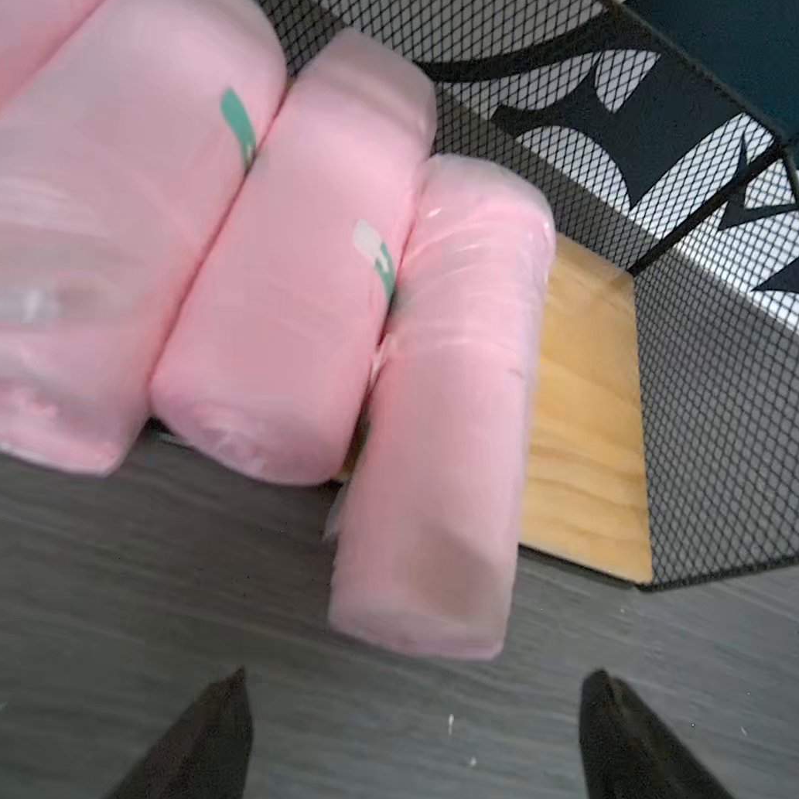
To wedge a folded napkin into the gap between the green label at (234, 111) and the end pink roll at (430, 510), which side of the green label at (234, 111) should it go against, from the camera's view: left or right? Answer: right
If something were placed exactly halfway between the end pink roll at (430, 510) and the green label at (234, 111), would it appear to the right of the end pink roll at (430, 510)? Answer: no
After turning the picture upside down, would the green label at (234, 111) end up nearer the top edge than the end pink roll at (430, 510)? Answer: no
